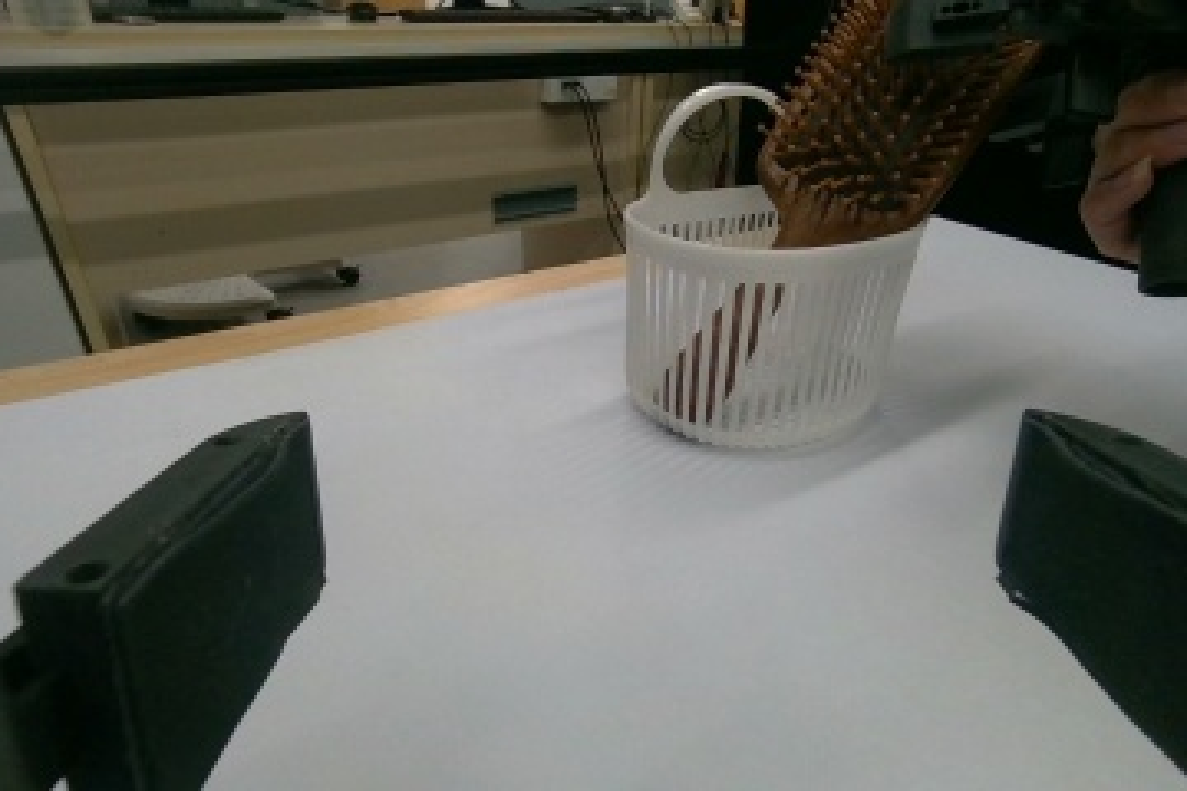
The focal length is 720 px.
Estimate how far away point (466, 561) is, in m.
0.252
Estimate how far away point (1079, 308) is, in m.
0.472
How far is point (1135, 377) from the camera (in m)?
0.384
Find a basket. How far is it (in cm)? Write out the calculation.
Location: (763, 324)
Opposite edges: (627, 236), (897, 310)
Apparent size = √((897 - 627)² + (310 - 236)²) = 280 px
True size ≈ 12.0 cm
Distance from the camera = focal length · true size / apparent size = 720 · 12.0 / 280 = 30.9 cm
